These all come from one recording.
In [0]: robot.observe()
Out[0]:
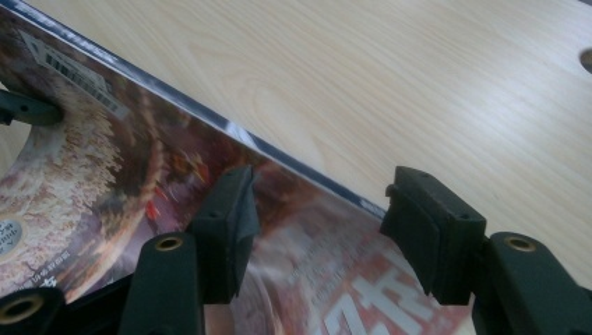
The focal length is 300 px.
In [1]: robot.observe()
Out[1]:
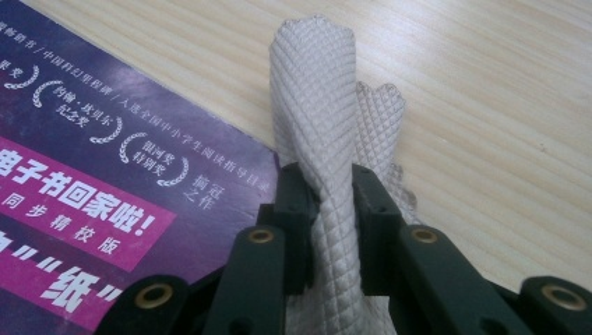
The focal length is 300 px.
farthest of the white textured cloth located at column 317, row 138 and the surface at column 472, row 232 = the surface at column 472, row 232
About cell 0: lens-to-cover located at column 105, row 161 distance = 18.6 centimeters
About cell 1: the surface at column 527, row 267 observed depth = 12.7 centimeters
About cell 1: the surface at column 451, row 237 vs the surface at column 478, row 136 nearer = the surface at column 451, row 237
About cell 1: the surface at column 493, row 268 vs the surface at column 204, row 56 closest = the surface at column 493, row 268
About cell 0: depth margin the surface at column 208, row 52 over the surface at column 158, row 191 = 9.4 centimeters
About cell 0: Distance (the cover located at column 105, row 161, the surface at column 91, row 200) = 2.8 centimeters
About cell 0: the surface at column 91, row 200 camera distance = 19.1 centimeters
